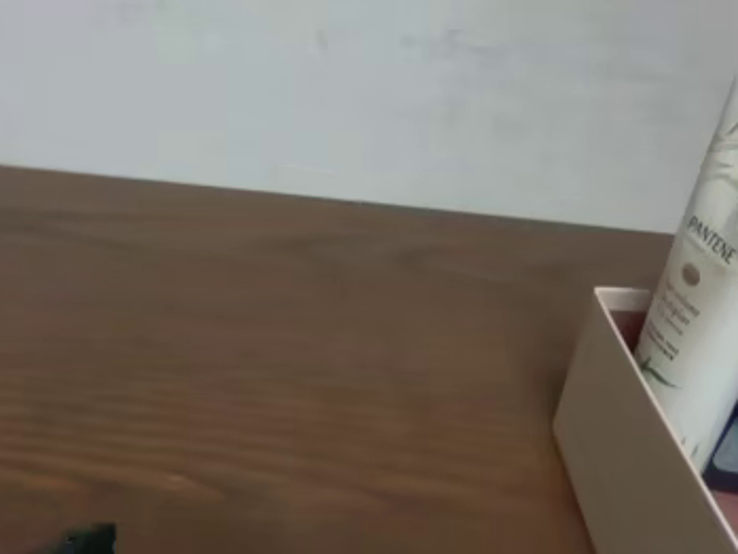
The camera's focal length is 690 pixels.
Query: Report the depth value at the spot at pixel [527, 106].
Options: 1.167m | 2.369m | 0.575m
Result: 0.575m
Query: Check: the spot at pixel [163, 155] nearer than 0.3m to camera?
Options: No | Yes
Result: No
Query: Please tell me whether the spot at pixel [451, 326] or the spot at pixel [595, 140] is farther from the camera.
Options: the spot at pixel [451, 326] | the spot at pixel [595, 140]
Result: the spot at pixel [595, 140]
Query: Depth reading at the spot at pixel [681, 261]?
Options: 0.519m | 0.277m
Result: 0.277m
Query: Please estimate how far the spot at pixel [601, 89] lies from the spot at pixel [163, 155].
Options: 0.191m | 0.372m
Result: 0.372m
